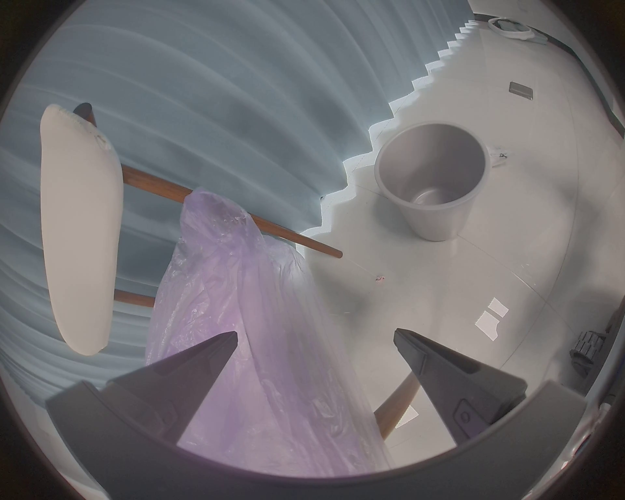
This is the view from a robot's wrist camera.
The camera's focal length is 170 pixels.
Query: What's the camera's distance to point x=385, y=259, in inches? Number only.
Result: 20.5
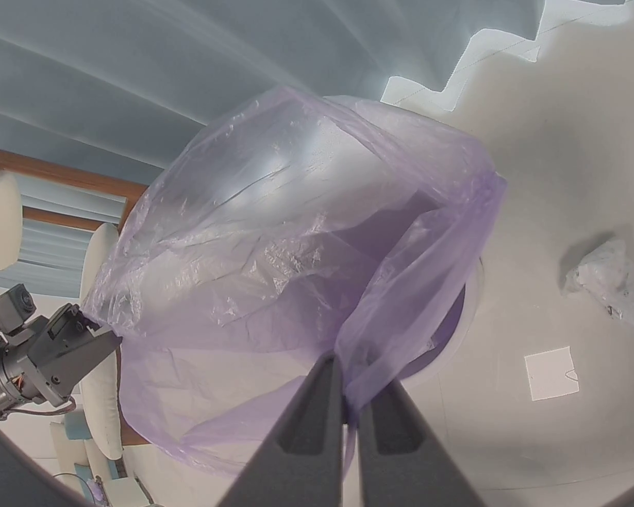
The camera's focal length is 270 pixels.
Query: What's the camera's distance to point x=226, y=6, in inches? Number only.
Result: 10.5
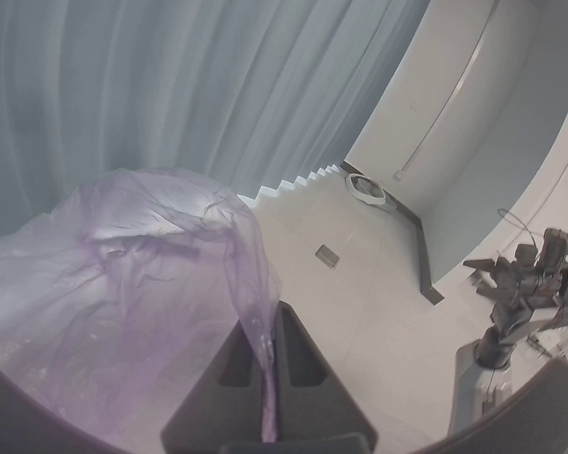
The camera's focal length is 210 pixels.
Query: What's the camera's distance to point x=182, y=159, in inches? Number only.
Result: 23.4
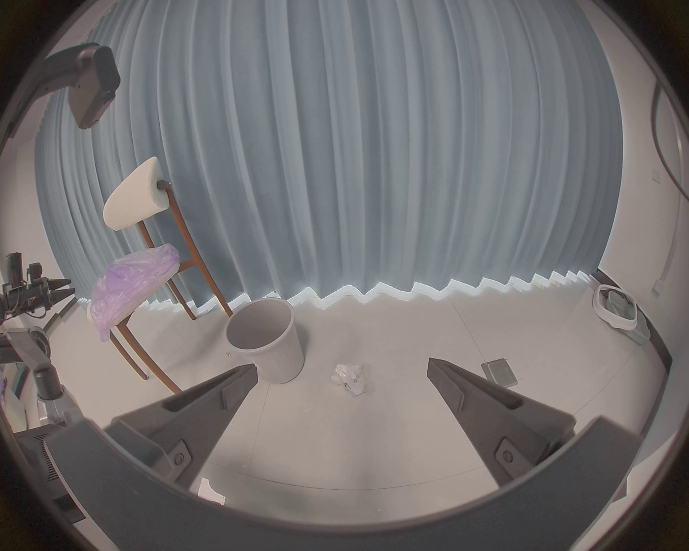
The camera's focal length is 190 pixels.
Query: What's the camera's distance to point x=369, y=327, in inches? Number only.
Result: 31.2
